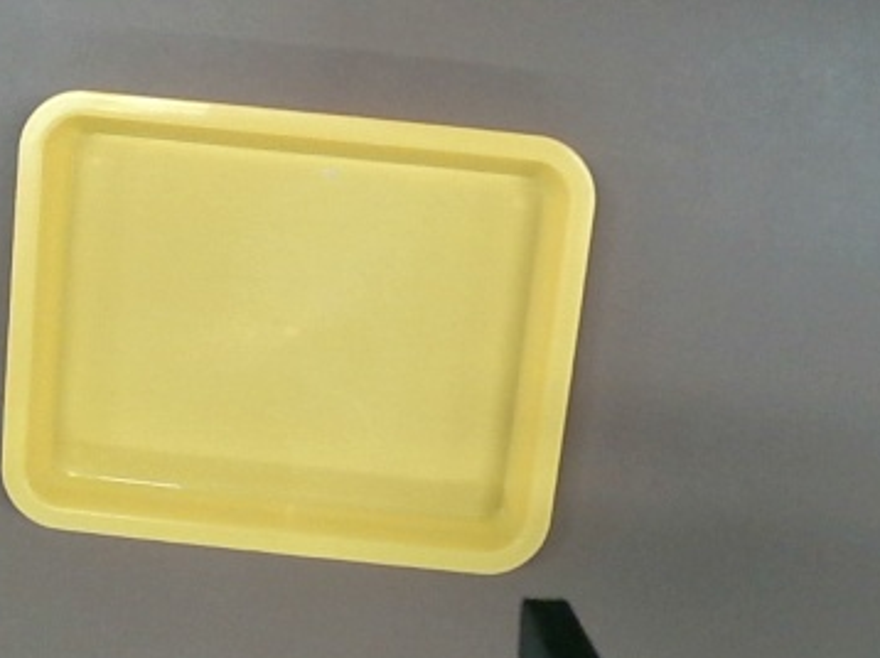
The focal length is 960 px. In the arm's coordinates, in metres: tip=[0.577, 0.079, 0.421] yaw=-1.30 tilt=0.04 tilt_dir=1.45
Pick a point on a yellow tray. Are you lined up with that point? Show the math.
Yellow tray: at (293, 335)
Spot straight below the gripper: (317, 305)
Error right in the picture: about -0.015 m
Error up in the picture: about -0.019 m
Picture right, in the arm's axes = (cos(yaw), sin(yaw)) = (cos(-1.30), sin(-1.30)) = (0.267, -0.964)
Picture up, in the arm's axes = (-sin(yaw), cos(yaw)) = (0.964, 0.267)
Move = error right * picture right + error up * picture up = -0.015 * (0.267, -0.964) + (-0.019) * (0.964, 0.267) = (-0.022, 0.009) m
Target = tip + move = (0.577, 0.079) + (-0.022, 0.009) = (0.555, 0.088) m
Length of the move = sqrt((-0.022)^2 + 0.009^2) = 0.024 m
Lined up (within 0.02 m)? 0.024 >= 0.02, so no
